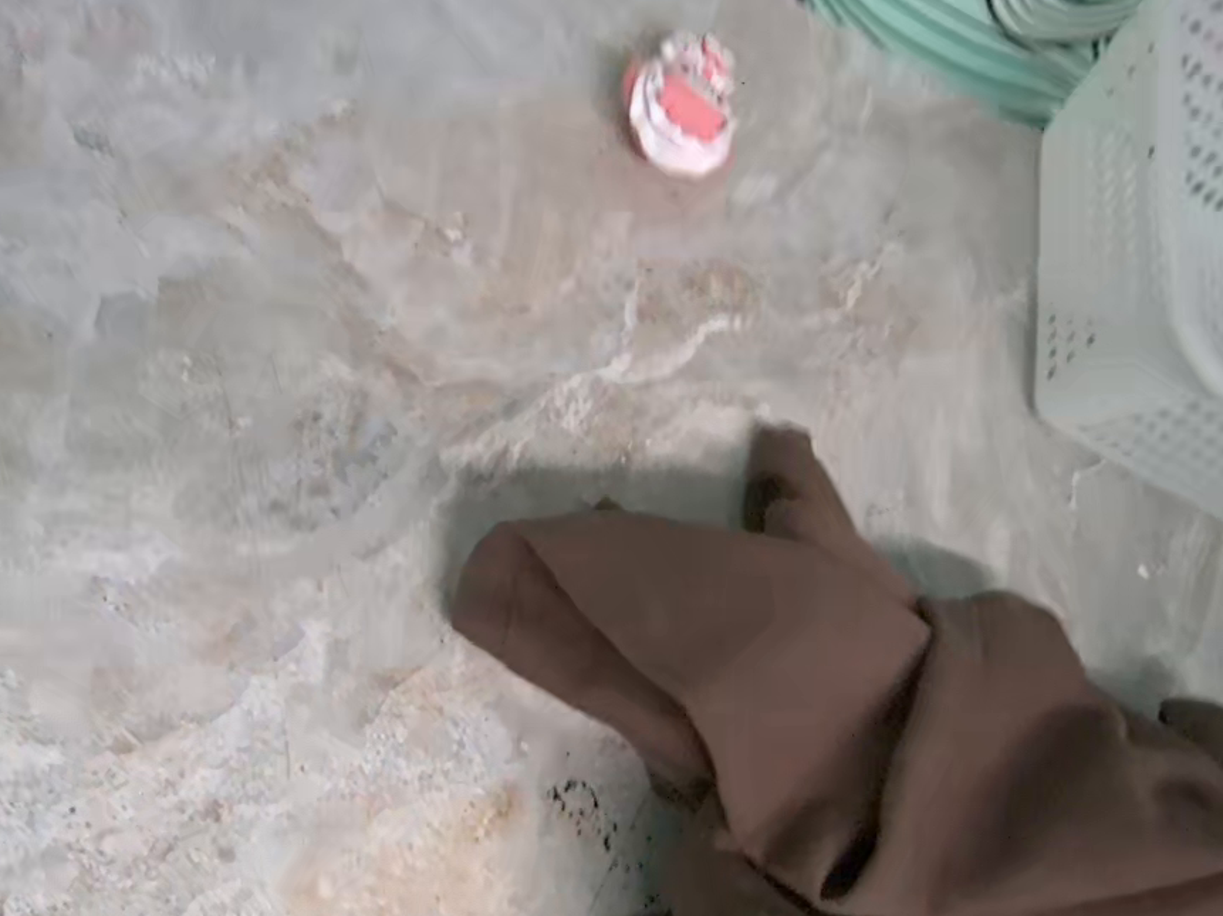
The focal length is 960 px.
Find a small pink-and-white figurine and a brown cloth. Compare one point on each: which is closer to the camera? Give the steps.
Small pink-and-white figurine: at (683, 87), depth ≈ 41.6 cm
Brown cloth: at (996, 886), depth ≈ 33.7 cm
Depths: 33.7 < 41.6
Closer to the camera: brown cloth
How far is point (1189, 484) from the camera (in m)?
0.506
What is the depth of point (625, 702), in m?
0.330
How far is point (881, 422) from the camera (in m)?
0.466
